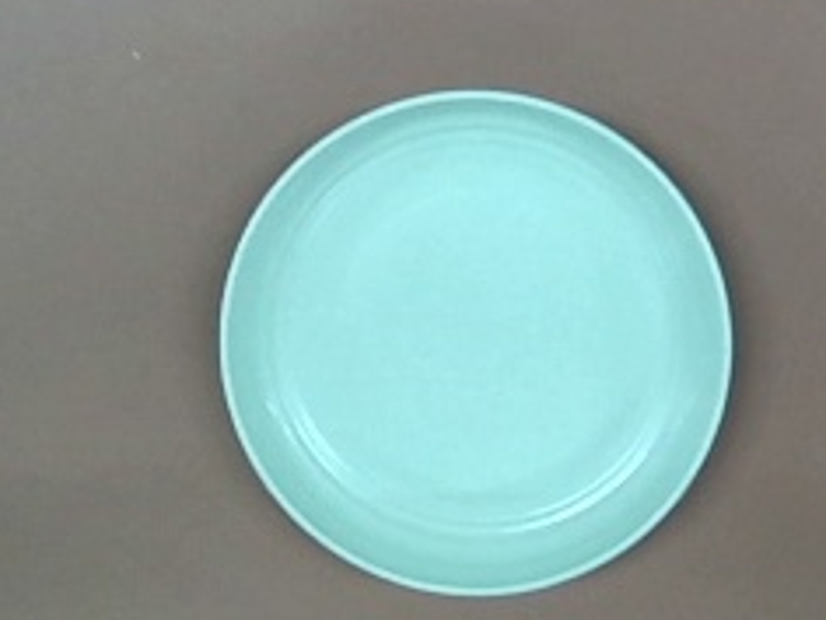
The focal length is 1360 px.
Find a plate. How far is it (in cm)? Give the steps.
Position in the image: (477, 302)
Edge pixels: (222, 343), (729, 343)
Span in pixels = 729 − 222 = 507 px
Physical span ≈ 19.8 cm
Depth = focal length × physical span ÷ span in pixels = 1360 × 19.8 ÷ 507 = 53.1 cm
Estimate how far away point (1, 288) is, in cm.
55.5
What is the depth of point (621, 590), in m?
0.555
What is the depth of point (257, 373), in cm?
53.7
